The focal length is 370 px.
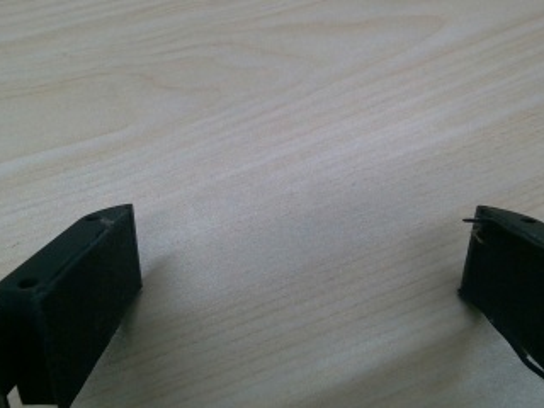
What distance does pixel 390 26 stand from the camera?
0.15m

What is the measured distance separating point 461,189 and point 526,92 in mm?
54

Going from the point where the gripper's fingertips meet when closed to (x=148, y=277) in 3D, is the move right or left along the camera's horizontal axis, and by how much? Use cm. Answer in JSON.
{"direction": "left", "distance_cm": 4.3}

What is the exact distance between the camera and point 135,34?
148 millimetres

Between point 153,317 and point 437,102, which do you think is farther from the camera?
point 437,102

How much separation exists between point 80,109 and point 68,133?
0.01m

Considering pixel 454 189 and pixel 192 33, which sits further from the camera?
pixel 192 33

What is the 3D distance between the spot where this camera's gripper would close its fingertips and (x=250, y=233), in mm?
16

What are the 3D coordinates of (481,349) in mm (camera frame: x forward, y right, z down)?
(94, 54, 37)

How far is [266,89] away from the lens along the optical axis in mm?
134

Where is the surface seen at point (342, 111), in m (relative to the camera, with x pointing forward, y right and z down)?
(0.130, 0.025, -0.033)

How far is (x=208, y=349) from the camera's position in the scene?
0.09m

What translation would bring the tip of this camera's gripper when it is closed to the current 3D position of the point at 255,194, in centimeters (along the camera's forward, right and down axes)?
(0.1, -1.4, -0.9)

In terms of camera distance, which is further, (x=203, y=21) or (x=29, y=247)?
(x=203, y=21)

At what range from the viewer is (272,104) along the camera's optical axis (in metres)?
0.13

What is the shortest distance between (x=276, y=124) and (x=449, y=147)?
5.9 centimetres

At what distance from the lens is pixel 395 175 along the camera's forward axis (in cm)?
11.8

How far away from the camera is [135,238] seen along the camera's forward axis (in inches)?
3.21

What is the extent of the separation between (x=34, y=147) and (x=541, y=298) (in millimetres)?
143

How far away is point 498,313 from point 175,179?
92 millimetres

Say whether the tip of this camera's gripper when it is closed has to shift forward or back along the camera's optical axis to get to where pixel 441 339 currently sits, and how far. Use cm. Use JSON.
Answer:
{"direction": "back", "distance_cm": 1.7}

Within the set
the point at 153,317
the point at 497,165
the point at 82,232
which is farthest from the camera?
the point at 497,165

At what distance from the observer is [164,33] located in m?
0.15

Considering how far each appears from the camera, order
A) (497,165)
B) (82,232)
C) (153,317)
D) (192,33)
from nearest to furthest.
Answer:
(82,232) → (153,317) → (497,165) → (192,33)

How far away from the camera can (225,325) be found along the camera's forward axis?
0.10m

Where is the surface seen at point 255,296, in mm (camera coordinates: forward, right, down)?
(99, -4, 25)
